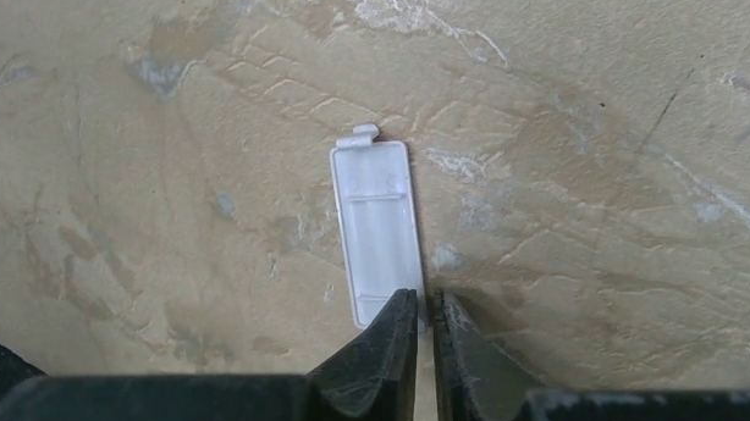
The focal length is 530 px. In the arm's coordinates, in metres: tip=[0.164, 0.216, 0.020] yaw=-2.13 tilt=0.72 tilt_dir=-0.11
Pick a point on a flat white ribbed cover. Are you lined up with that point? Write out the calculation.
Flat white ribbed cover: pixel (373, 233)
Going straight down, the gripper lands at: (431, 297)
Gap right in the image ≈ -0.016 m
Gap up in the image ≈ 0.018 m
Image right, in the arm's axes = (cos(yaw), sin(yaw)) = (cos(-2.13), sin(-2.13)) = (-0.531, -0.848)
Image up, in the arm's axes = (-sin(yaw), cos(yaw)) = (0.848, -0.531)
Move = gap right · image right + gap up · image up = -0.016 · (-0.531, -0.848) + 0.018 · (0.848, -0.531) = (0.024, 0.004) m
Goal = tip + move = (0.164, 0.216) + (0.024, 0.004) = (0.188, 0.220) m
Length of the move = √(0.024² + 0.004²) = 0.024 m
Lined up (within 0.02 m)? 0.024 ≥ 0.02, so no
